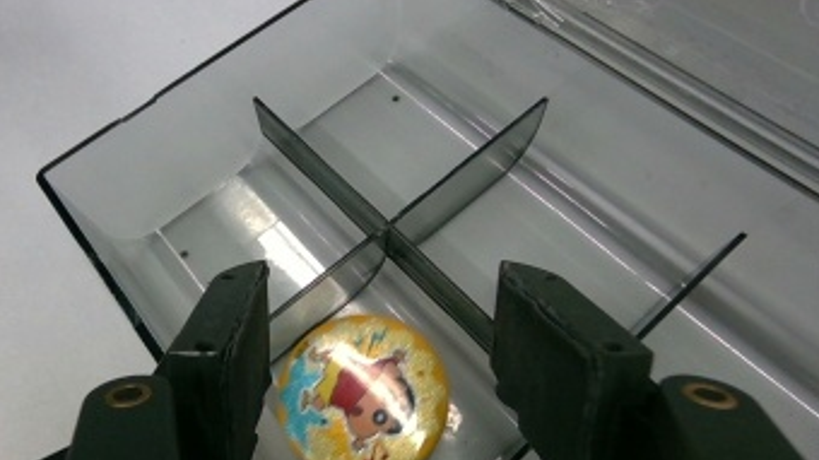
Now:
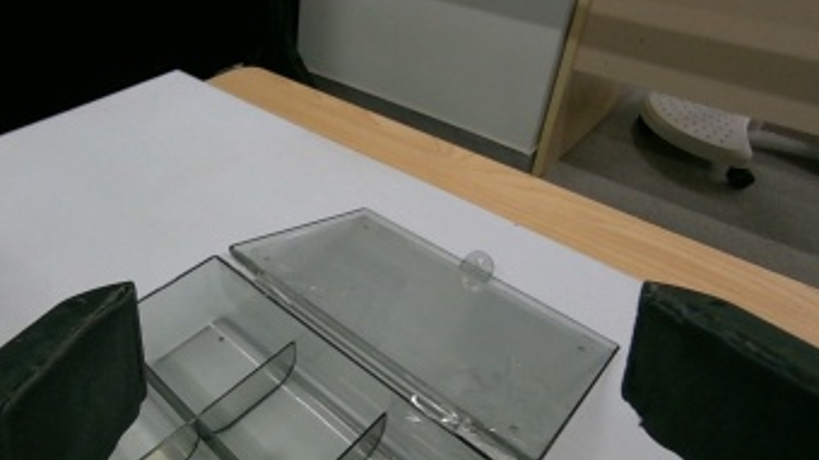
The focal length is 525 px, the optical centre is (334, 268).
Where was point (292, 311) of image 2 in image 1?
[560, 35]
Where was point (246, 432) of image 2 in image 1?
[452, 247]
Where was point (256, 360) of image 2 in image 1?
[462, 133]
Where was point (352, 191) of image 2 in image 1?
out of view
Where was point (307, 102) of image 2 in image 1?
out of view
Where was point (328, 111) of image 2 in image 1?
out of view
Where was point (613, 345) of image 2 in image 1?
out of view
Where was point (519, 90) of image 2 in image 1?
out of view
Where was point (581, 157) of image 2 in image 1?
out of view
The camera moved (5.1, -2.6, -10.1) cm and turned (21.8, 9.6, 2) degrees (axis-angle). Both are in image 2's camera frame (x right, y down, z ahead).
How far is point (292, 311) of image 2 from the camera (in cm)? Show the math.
In image 1: (560, 35)
Lens distortion: small
Without the rotation = (560, 35) rotated by (-21.8, -9.6, -2) degrees = (443, 250)
Disparity in x = 443 - 292 = 151 px
Pixels from centre = 443 - 334 = 109 px
Depth = (focal length * move right - pixels from centre * move ahead) / disparity = (525 * 5.1 - 109 * (-10.1)) / 151 = (2677.5 - (-1100.9)) / 151 = 3778.4 / 151 = 25.0 cm
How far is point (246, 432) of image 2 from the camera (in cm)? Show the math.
In image 1: (452, 247)
Lens distortion: small
Without the rotation = (452, 247) rotated by (-21.8, -9.6, -2) degrees = (368, 450)
Disparity in x = 368 - 246 = 122 px
Pixels from centre = 368 - 334 = 34 px
Depth = (focal length * move right - pixels from centre * move ahead) / disparity = (525 * 5.1 - 34 * (-10.1)) / 122 = (2677.5 - (-343.4)) / 122 = 3020.9 / 122 = 24.8 cm
